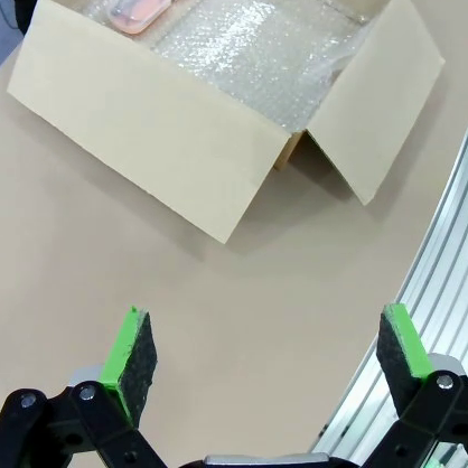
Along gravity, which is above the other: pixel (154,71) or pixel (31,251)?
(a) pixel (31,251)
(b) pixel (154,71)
b

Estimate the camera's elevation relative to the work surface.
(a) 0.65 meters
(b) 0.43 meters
b

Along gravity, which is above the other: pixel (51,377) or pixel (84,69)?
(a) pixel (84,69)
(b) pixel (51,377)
a

